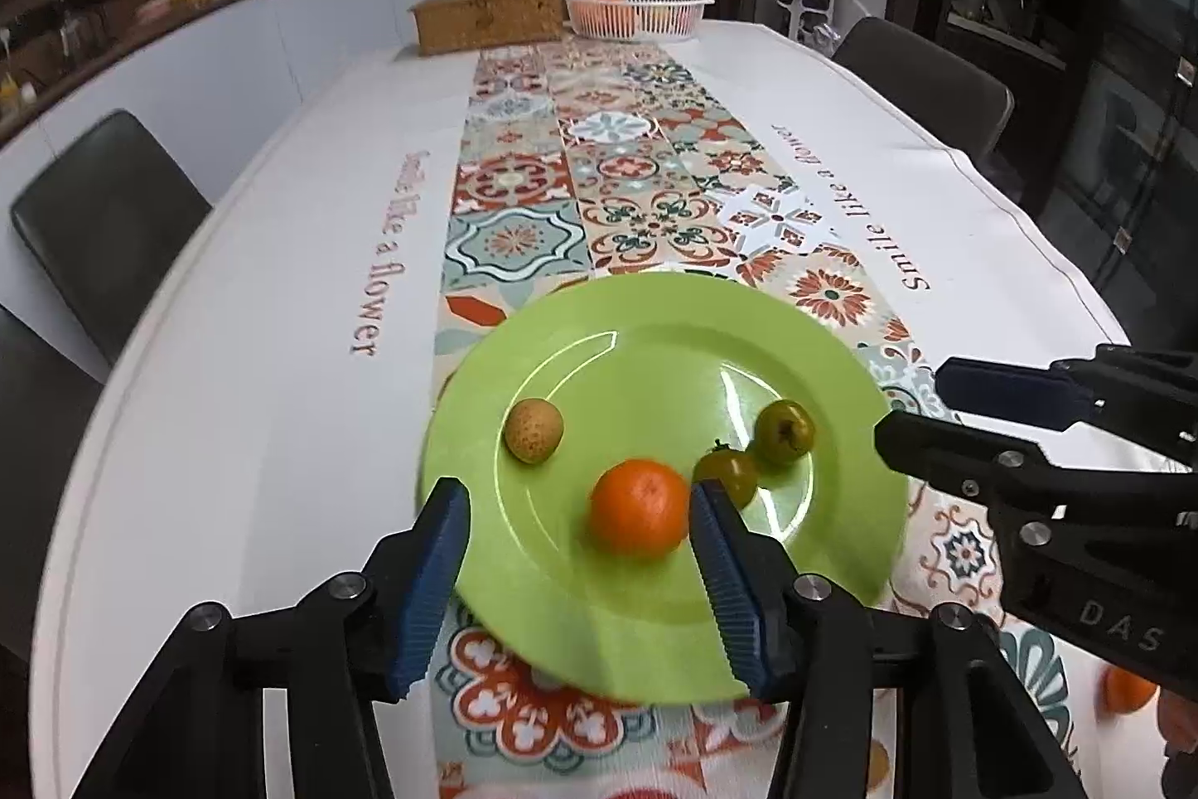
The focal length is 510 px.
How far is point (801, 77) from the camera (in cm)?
61.8
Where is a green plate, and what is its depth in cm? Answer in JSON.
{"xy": [586, 610], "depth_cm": 17.7}
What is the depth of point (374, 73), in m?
0.727
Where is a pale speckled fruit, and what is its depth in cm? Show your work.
Pixel: (533, 429)
Edge pixels: (517, 461), (547, 402)
Size in pixels = √((547 - 517)² + (461 - 402)²) = 66 px
Real size ≈ 2.9 cm
Depth = focal length × real size / size in pixels = 510 × 2.9 / 66 = 22.4 cm
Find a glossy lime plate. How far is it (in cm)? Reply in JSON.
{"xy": [834, 378], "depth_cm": 23.6}
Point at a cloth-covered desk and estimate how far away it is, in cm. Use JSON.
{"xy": [254, 378], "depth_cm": 28.0}
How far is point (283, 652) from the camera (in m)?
0.061
